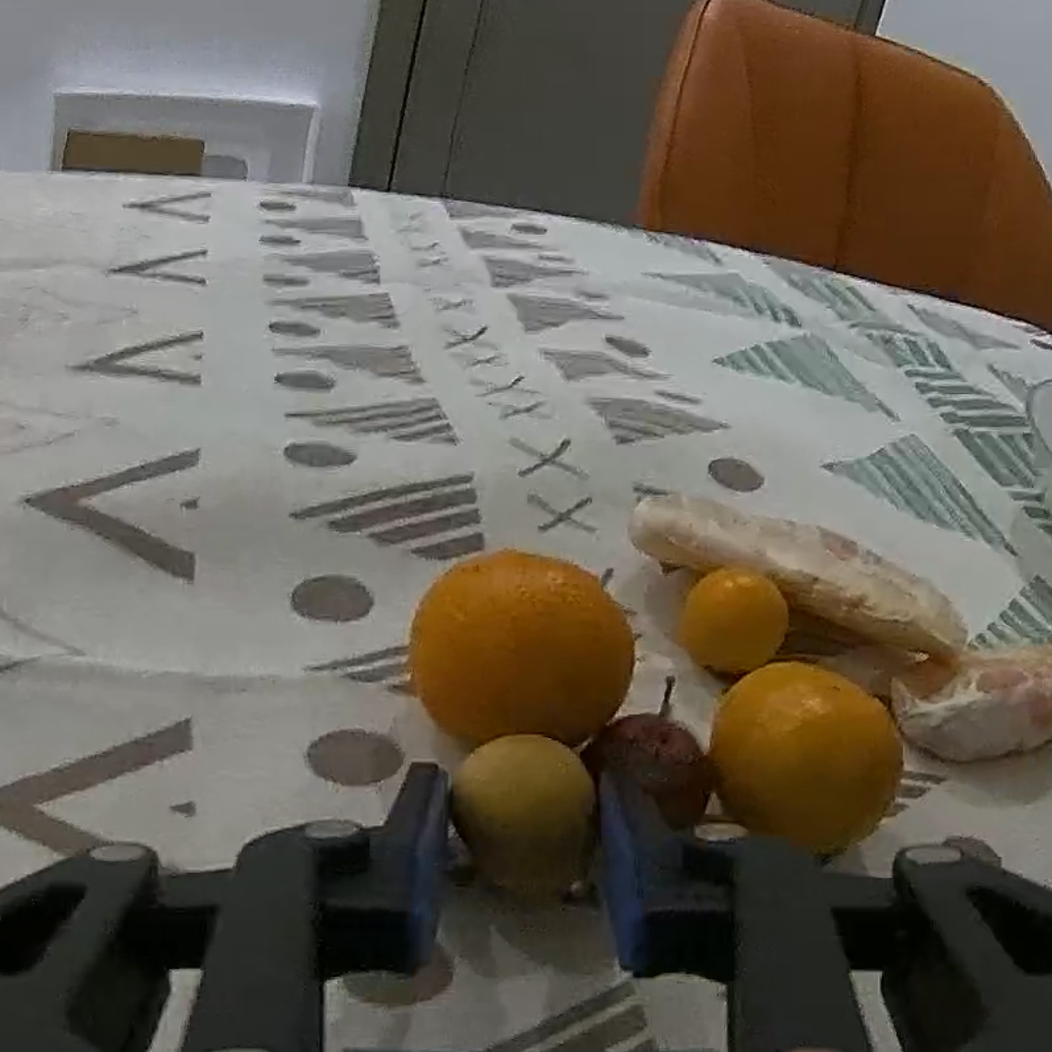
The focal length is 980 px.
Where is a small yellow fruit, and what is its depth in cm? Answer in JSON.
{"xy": [732, 624], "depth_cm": 21.8}
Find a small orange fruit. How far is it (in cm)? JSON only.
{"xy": [520, 642], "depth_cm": 16.9}
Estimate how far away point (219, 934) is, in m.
0.078
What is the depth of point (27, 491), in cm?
21.3
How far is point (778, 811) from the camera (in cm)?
16.7
